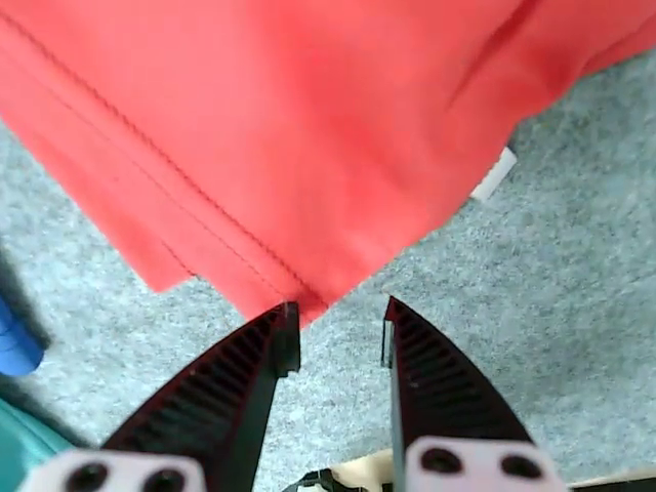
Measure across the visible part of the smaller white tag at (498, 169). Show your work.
Real size ≈ 1.5 cm
Endpoints: (477, 199), (512, 152)
Apparent size = √((512 - 477)² + (199 - 152)²) = 59 px
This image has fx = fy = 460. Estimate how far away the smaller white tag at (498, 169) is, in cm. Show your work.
Depth = focal length · real size / apparent size = 460 · 1.5 / 59 = 11.7 cm
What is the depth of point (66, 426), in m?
0.185
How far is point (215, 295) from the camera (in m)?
0.148
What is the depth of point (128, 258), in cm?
13.8
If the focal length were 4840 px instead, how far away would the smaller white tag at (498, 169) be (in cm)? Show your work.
Depth = focal length · real size / apparent size = 4840 · 1.5 / 59 = 123.1 cm
